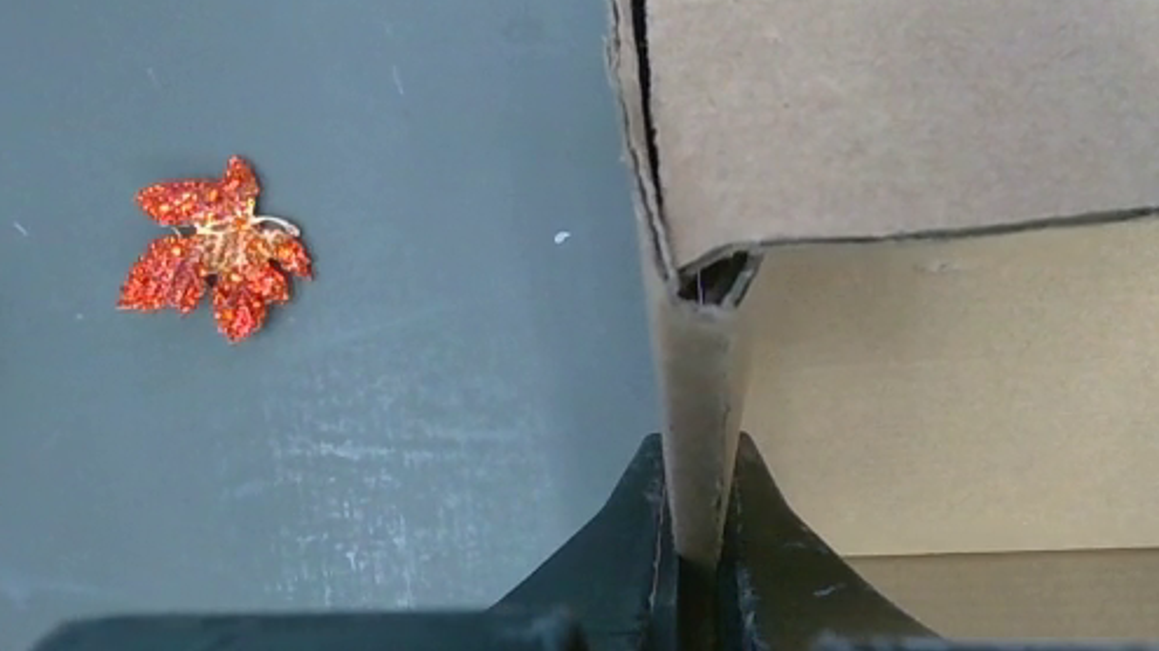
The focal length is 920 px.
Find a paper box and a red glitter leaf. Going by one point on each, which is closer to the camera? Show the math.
Paper box: pixel (1031, 120), depth: about 7.6 cm
Red glitter leaf: pixel (235, 249), depth: about 23.4 cm
Depths: 7.6 < 23.4
Closer: paper box
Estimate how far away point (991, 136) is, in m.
0.075
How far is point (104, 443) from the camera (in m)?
0.240
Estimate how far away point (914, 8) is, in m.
0.083
